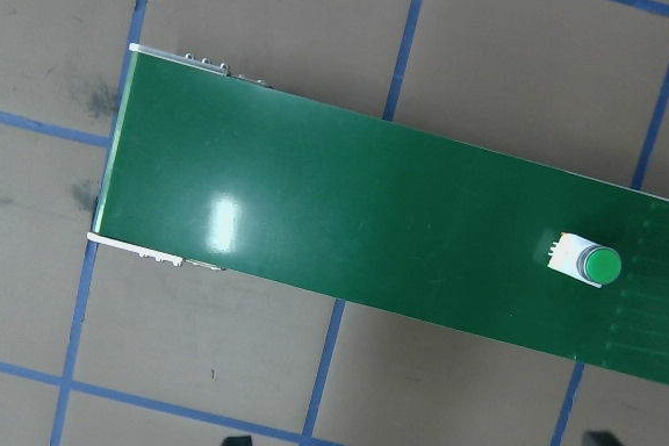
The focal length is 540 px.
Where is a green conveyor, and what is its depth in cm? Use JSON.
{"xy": [235, 174], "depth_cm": 43.3}
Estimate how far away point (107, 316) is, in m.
0.518
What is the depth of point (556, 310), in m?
0.442
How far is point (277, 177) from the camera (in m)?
0.433
